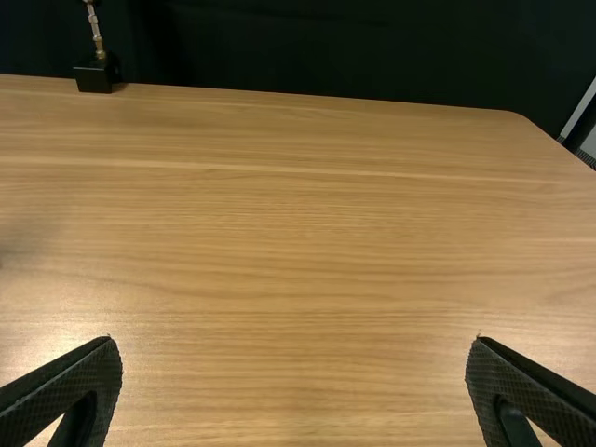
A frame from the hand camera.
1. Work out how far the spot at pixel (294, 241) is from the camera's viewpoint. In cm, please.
32.3 cm from the camera.
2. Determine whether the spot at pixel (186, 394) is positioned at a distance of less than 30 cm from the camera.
yes
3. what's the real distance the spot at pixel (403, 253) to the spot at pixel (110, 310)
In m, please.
0.241 m or so.
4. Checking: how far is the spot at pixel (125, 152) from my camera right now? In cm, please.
Depth: 40.8 cm.
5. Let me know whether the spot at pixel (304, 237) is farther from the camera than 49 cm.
no
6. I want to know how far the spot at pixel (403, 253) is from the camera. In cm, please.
The depth is 32.5 cm.
